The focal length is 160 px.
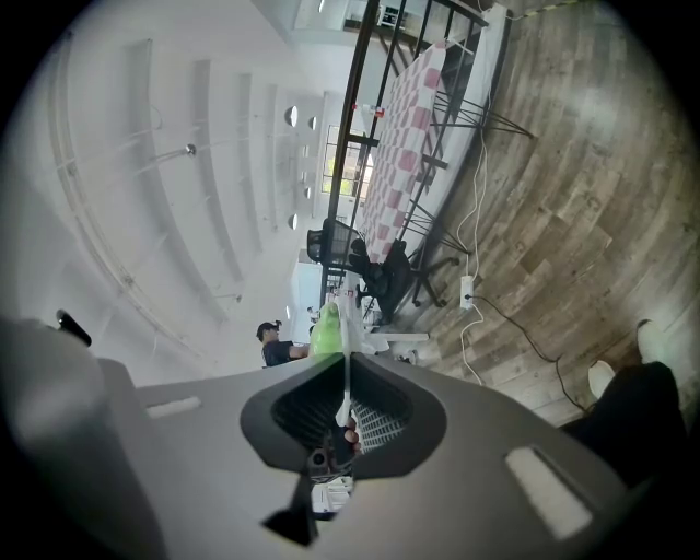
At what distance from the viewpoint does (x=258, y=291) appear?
4.58m

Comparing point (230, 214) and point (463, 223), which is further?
point (230, 214)

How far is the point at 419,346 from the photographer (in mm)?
1673

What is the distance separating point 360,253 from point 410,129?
114.5cm

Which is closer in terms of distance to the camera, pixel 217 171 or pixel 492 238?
pixel 492 238

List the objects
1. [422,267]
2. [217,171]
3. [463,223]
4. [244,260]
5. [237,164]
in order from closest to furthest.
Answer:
[463,223] < [422,267] < [217,171] < [237,164] < [244,260]

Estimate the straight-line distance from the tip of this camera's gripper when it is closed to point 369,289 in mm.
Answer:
1488

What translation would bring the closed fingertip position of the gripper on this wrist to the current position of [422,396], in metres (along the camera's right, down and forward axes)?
(0.037, -0.002, -0.048)

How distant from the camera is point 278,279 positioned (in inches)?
194.29

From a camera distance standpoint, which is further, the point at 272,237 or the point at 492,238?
the point at 272,237

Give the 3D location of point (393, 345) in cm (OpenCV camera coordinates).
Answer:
(61.2, 100.6, 229.6)

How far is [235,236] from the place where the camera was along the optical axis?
13.603 feet

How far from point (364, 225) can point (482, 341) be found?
1.22m

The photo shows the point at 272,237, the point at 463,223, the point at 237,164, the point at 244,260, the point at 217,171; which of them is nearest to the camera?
the point at 463,223

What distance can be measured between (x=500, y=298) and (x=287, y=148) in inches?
268.04

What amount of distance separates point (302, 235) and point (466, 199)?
5.45 m

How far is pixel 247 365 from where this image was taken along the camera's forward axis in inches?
140.52

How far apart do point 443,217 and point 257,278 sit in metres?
5.09

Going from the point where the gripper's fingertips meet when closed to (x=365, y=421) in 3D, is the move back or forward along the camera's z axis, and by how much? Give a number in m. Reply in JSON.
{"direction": "back", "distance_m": 0.022}

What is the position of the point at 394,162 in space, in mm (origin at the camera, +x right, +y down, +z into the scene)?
(213, -573, 718)

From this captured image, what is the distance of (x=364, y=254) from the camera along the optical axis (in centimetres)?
159.7

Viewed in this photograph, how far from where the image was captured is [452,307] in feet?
4.18

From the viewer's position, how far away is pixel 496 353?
0.80 m

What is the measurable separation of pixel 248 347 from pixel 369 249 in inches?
174.55

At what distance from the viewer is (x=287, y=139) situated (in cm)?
454.9

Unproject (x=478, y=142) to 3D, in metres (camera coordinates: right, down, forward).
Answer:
(1.032, -1.092, 0.920)

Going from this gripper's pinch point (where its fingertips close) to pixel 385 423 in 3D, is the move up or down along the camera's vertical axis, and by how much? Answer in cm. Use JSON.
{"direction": "down", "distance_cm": 2.5}
